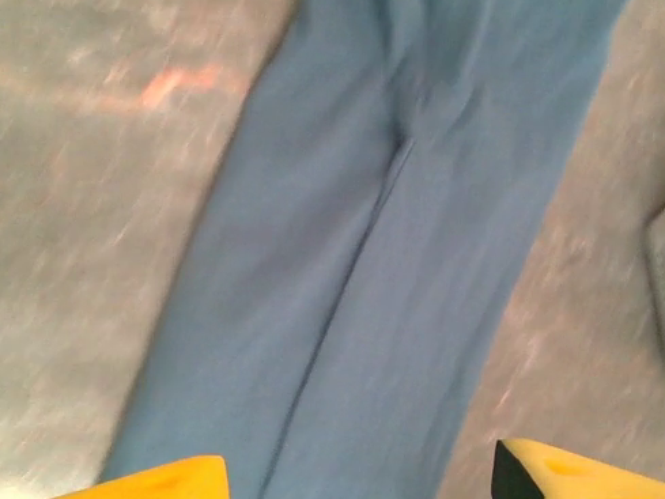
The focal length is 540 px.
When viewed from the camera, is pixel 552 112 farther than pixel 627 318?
No

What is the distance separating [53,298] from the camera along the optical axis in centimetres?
21.8

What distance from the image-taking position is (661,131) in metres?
0.421

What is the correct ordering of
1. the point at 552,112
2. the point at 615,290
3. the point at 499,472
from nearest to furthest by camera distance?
the point at 499,472 < the point at 552,112 < the point at 615,290

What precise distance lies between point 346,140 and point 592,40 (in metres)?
0.209

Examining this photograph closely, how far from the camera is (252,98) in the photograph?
0.813 ft

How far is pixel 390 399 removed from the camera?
0.317 meters

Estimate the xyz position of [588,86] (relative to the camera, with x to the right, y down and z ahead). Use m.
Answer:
(0.177, -0.113, 0.366)

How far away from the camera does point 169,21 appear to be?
226mm

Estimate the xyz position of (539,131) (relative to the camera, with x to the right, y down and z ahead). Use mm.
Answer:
(136, -77, 348)

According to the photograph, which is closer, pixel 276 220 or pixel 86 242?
pixel 86 242

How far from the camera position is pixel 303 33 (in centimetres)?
25.6

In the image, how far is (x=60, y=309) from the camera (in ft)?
0.721

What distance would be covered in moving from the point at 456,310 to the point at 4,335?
0.240 m

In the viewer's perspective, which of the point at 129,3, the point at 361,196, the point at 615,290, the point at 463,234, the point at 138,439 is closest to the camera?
the point at 129,3

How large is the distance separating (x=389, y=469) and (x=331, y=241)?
0.499 feet

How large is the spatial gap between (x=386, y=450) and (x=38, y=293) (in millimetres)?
212

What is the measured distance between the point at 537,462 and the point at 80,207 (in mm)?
199

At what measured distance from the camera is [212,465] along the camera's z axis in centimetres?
8.6

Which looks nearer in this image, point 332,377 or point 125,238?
point 125,238

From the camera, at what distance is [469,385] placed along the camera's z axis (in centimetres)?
34.9

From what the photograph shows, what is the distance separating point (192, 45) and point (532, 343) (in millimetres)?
294

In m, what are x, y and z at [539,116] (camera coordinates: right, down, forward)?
(0.135, -0.087, 0.346)
